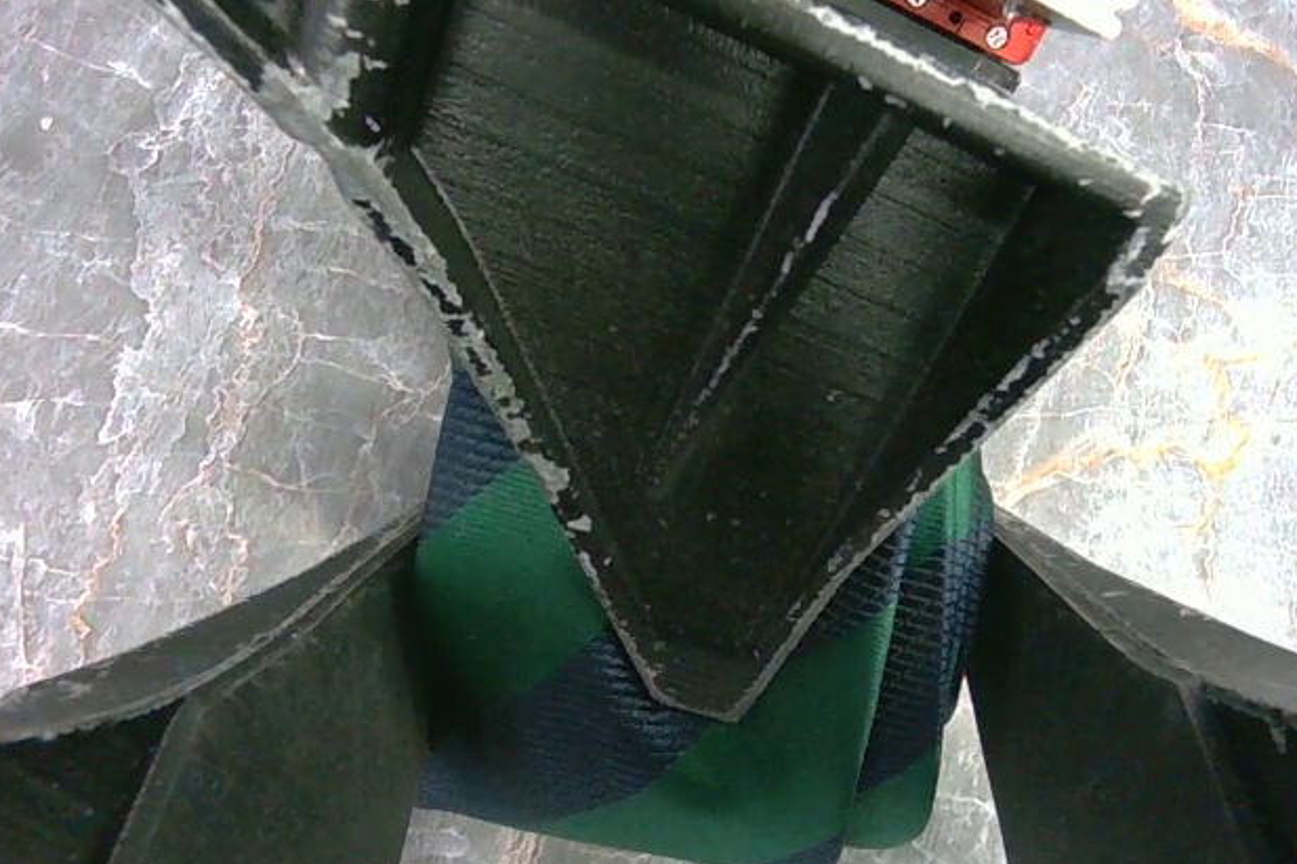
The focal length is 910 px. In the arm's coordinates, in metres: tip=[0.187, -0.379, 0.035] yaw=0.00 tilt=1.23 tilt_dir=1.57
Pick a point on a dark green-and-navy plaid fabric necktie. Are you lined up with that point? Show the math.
Dark green-and-navy plaid fabric necktie: pixel (568, 759)
Where the gripper would land if lowered straight down: (704, 519)
Offset right in the picture: about -0.018 m
Offset up in the picture: about -0.037 m
Picture right, in the arm's axes = (cos(yaw), sin(yaw)) = (cos(0.00), sin(0.00)) = (1.000, 0.000)
Picture up, in the arm's axes = (-sin(yaw), cos(yaw)) = (0.000, 1.000)
Move = offset right * picture right + offset up * picture up = -0.018 * (1.000, 0.000) + (-0.037) * (0.000, 1.000) = (-0.018, -0.037) m
New position = tip + move = (0.187, -0.379) + (-0.018, -0.037) = (0.169, -0.416) m
Length of the move = sqrt((-0.018)^2 + (-0.037)^2) = 0.041 m
Lined up (within 0.02 m)? 0.041 >= 0.02, so no
